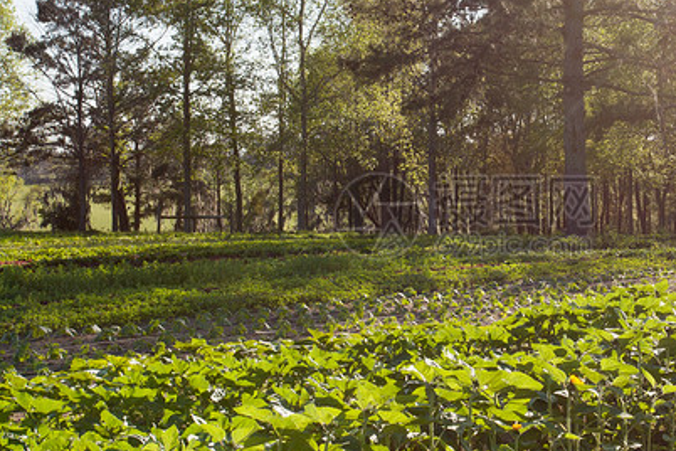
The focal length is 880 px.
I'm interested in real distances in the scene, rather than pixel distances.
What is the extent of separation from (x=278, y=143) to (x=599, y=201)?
2140 cm

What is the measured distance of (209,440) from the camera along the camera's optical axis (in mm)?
3594

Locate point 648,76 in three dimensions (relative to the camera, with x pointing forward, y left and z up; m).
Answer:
(30.71, -11.21, 5.41)

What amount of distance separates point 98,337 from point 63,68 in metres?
37.9

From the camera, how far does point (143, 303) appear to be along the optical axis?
1164 cm

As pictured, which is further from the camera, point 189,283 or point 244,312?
point 189,283

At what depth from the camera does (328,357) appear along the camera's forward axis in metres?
4.98

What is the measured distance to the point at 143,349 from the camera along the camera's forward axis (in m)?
9.29

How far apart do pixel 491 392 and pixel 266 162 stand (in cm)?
3533

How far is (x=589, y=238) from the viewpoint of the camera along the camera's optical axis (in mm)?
22201

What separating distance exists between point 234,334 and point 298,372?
4960 mm

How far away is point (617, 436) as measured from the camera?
5.09 metres

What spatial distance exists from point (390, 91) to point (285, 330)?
25476mm

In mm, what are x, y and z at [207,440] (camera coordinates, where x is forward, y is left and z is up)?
(3617, 504, -849)

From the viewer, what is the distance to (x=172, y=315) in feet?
37.0

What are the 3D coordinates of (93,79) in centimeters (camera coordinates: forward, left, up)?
(4440, 1153, 699)

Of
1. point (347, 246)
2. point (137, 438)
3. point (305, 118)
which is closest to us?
point (137, 438)

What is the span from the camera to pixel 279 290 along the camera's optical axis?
13069 millimetres

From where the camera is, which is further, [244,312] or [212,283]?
[212,283]

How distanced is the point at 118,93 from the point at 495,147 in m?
19.0

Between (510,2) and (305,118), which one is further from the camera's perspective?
(305,118)

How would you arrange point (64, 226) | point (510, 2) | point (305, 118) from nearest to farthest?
point (510, 2) < point (305, 118) < point (64, 226)

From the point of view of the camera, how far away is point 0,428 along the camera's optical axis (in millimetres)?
3982
